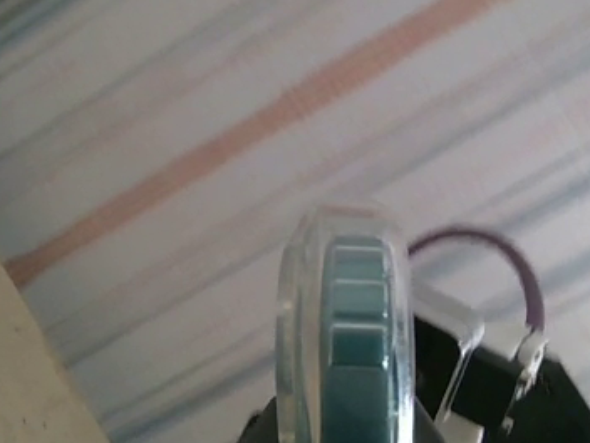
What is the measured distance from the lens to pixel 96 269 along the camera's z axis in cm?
74.6

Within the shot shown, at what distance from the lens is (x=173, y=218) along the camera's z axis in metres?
0.73

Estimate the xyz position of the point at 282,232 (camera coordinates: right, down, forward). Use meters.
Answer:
(-0.013, 0.011, 0.712)

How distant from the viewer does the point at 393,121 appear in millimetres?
681

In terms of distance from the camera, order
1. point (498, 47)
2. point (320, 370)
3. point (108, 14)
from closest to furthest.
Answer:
point (320, 370) → point (498, 47) → point (108, 14)

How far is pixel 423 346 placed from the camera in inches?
7.66

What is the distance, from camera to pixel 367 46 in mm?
674

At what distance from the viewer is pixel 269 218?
28.05 inches

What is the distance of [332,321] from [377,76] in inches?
24.86

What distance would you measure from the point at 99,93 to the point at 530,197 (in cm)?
47.5

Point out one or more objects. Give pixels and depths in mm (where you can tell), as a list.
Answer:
- teal phone (362,370): 71 mm
- clear case (297,353)

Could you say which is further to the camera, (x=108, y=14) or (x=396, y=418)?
(x=108, y=14)

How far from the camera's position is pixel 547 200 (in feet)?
2.20

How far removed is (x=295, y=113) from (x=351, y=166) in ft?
0.27

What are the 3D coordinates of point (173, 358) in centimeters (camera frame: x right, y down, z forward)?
(-13.6, 15.3, 74.8)

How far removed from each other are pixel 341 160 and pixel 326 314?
0.63m

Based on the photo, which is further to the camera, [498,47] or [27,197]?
[27,197]

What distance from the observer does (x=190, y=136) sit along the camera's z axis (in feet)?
2.33
